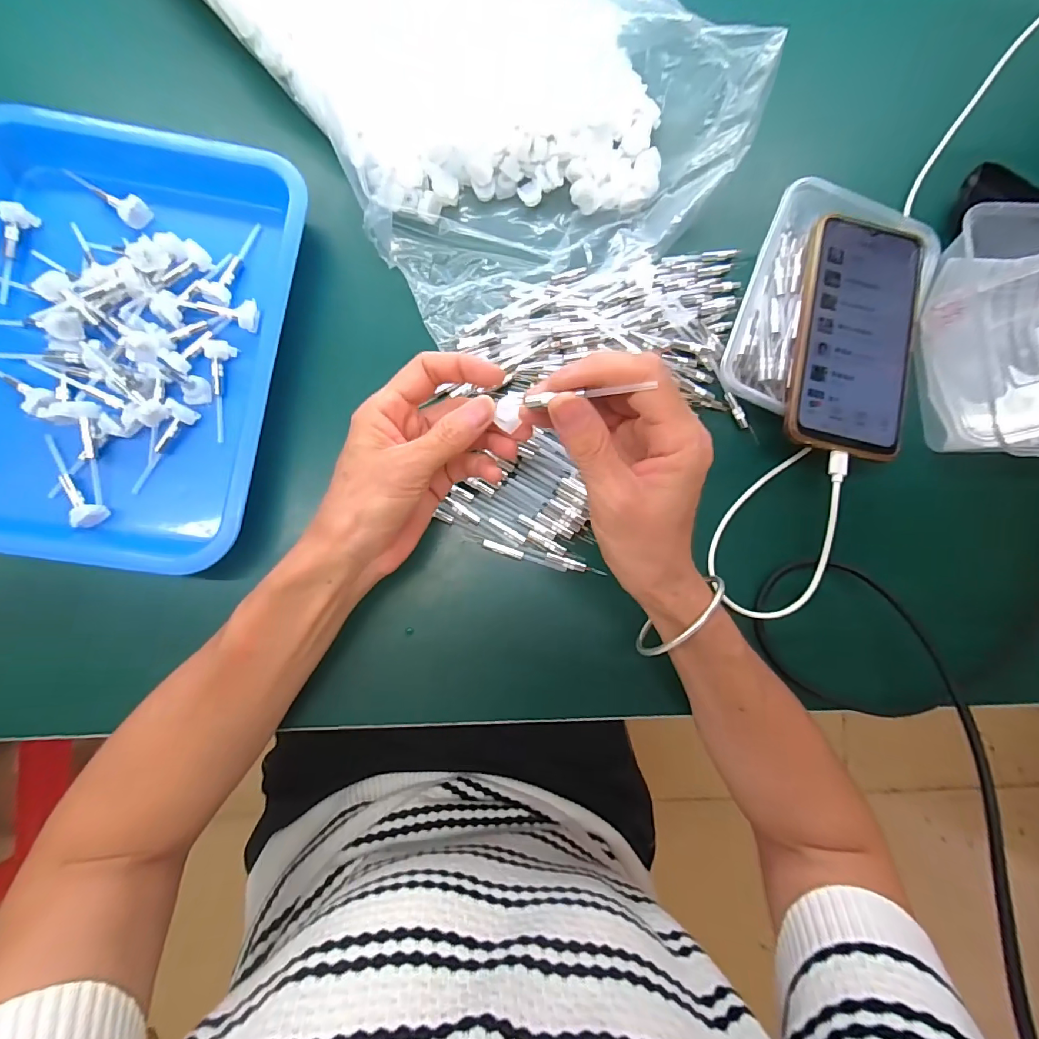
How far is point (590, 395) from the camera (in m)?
0.208
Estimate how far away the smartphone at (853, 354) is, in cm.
31.7
